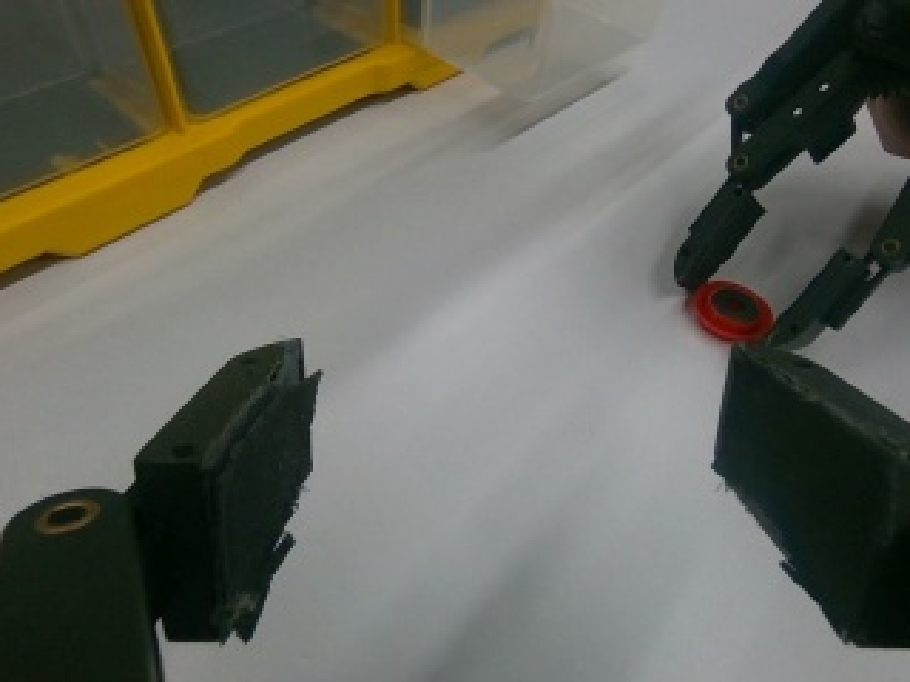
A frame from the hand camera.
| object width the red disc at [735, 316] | 1.1 in |
